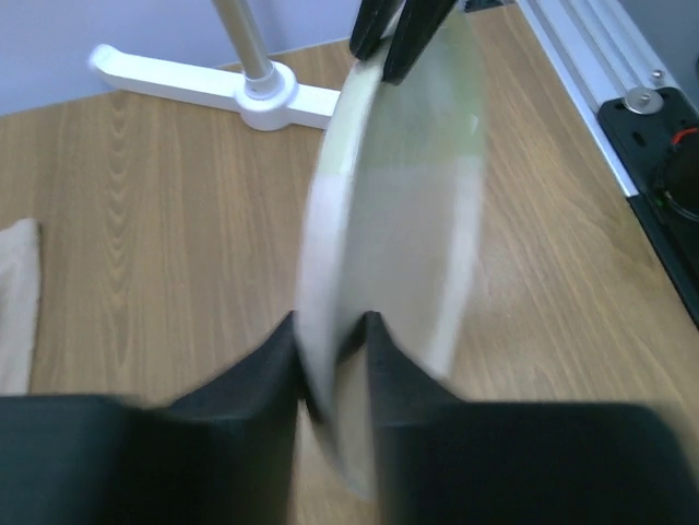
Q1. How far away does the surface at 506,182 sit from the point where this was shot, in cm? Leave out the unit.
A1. 34.6

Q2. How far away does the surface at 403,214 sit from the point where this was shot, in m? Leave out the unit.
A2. 0.177

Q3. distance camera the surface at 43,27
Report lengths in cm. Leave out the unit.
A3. 40.9

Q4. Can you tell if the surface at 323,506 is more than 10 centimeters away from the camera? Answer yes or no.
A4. yes

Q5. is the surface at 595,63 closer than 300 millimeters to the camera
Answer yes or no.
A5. no

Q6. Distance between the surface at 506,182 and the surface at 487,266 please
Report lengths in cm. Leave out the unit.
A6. 7.7

